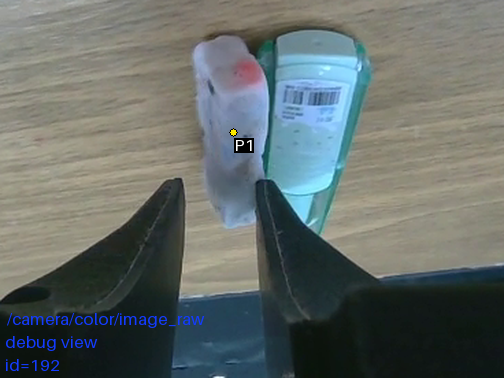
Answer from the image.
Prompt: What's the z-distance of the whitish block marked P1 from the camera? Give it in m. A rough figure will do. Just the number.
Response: 0.13

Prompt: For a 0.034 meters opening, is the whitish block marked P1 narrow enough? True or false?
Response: True.

